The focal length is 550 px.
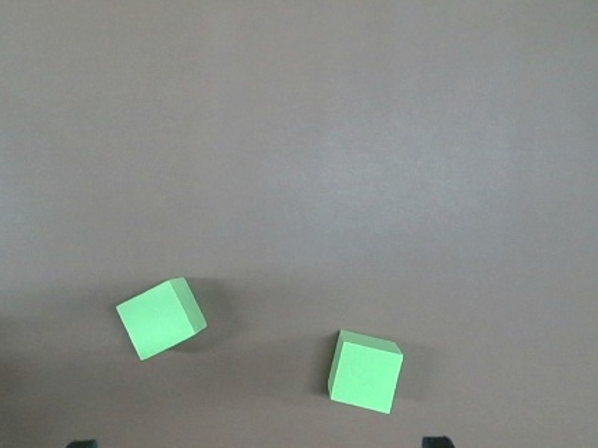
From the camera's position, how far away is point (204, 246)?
0.584 m

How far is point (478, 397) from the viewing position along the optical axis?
1.902 ft

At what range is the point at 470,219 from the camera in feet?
1.901

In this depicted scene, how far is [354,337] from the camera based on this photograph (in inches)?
22.27

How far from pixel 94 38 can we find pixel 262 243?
281 millimetres

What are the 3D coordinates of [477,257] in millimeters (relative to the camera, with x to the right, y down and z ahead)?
(189, 36, 580)

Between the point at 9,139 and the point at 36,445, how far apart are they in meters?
0.336

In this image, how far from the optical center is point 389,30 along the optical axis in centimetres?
58.0

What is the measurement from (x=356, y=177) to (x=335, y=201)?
3.4cm

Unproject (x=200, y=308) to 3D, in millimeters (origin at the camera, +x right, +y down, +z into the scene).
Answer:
(-105, 91, 579)

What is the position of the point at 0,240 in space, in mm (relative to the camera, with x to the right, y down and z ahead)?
(-322, 19, 587)

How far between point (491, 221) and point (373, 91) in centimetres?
18.5

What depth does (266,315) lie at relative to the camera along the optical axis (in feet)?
1.914

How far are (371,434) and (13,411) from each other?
1.286 ft

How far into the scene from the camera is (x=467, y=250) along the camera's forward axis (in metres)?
0.580

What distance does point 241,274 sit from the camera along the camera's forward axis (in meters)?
0.584

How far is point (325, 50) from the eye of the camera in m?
0.581

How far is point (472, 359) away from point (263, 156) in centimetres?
31.2
